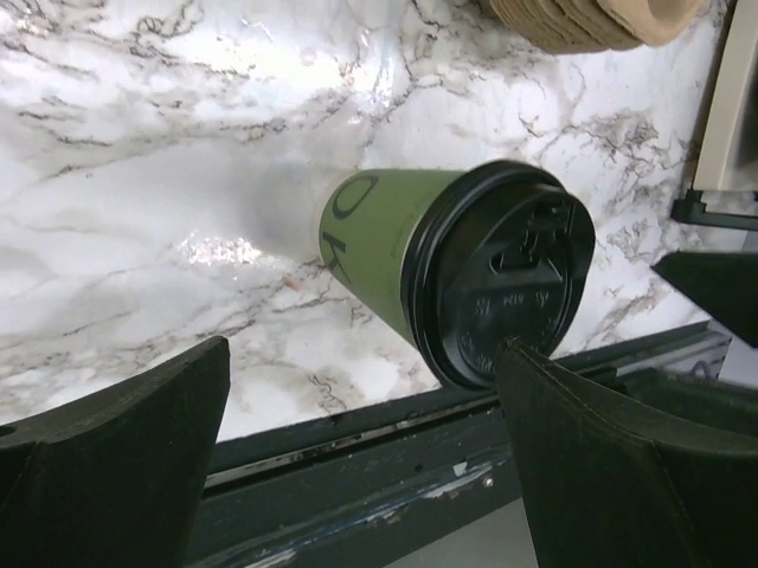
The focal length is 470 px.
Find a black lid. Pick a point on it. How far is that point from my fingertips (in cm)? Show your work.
Where the fingertips would meet: at (362, 348), depth ≈ 14.9 cm
Black lid: at (506, 241), depth ≈ 15.7 cm
Forward = object depth - fingertip depth = 15.7 - 14.9 = 0.8 cm
Right of the fingertips ≈ 4.8 cm
Down from the fingertips ≈ -3.5 cm
Straight-line distance = √(forward² + right² + down²) = √(0.8² + 4.8² + (-3.5)²) = 6.0 cm
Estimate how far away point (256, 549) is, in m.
0.299
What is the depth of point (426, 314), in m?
0.160
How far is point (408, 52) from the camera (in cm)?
24.6
